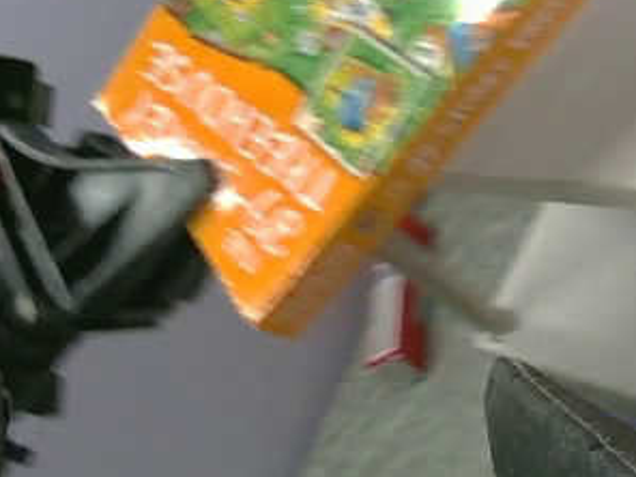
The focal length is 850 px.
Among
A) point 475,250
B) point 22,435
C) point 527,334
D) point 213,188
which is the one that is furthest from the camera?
point 475,250

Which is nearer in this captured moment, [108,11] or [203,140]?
[203,140]

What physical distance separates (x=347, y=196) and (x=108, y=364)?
23.06 inches

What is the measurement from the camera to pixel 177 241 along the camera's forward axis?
1.122 ft

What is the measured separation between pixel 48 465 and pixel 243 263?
22.22 inches

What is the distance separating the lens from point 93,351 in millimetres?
792

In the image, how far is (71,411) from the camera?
0.784 metres

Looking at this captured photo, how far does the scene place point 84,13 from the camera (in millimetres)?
778

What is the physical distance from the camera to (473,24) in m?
0.249

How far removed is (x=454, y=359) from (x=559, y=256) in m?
0.172

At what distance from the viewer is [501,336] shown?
67.8 cm

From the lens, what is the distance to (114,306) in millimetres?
340

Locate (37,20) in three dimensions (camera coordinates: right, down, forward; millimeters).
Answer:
(-253, -196, 754)

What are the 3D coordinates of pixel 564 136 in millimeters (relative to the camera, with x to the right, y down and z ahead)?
(87, -36, 306)

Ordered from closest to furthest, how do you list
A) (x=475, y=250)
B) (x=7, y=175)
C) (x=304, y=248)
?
(x=304, y=248), (x=7, y=175), (x=475, y=250)

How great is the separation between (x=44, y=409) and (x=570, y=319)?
1.291 feet

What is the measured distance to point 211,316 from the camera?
0.860 metres

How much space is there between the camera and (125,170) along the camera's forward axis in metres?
0.334

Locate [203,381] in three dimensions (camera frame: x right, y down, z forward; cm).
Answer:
(-11.9, 14.7, 85.8)

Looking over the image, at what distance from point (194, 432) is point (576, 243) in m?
0.424

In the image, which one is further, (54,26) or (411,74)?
(54,26)

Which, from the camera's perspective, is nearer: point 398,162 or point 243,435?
point 398,162

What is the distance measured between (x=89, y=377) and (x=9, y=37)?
319 mm
